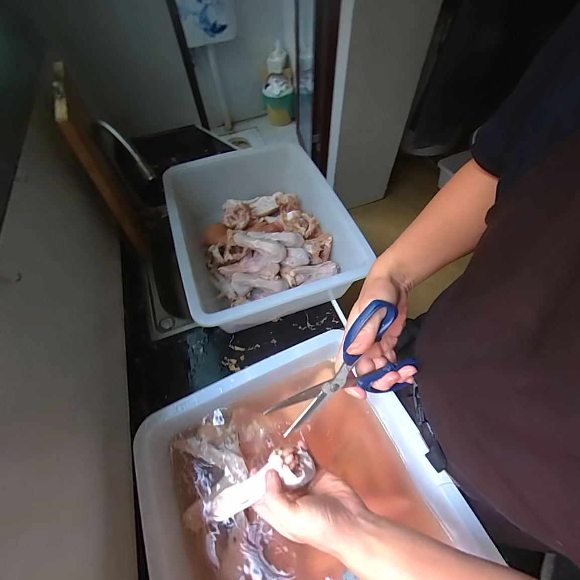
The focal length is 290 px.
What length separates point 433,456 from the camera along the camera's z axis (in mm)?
361

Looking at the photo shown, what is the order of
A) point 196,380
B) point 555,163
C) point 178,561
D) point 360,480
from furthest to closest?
point 196,380
point 360,480
point 178,561
point 555,163

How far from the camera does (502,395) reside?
0.22 meters

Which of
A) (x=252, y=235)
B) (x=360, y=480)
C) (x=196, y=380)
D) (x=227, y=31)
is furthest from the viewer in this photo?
(x=227, y=31)

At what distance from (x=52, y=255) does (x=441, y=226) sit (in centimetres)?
70.9

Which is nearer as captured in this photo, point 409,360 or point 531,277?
point 531,277

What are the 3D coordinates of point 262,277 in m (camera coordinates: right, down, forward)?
(-0.064, -0.028, 0.659)

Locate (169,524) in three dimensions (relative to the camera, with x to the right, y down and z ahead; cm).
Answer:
(-16.6, 32.3, 39.7)

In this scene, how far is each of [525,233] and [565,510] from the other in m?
0.18

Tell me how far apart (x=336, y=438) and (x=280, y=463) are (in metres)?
0.17

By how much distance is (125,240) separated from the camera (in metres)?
0.70

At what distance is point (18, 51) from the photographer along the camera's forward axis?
27.11 inches

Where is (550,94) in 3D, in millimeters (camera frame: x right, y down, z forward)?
(218, -163, 241)

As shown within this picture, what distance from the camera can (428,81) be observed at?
101.1cm

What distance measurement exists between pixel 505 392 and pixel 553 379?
0.04m

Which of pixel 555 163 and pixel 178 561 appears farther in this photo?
pixel 178 561

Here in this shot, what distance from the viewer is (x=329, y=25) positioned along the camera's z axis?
0.86 meters

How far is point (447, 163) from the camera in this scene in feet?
4.63

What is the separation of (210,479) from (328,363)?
0.26 metres

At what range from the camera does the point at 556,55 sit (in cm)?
22.6

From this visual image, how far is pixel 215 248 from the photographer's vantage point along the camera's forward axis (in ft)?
2.32

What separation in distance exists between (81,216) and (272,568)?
2.316ft

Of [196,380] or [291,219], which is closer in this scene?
[196,380]
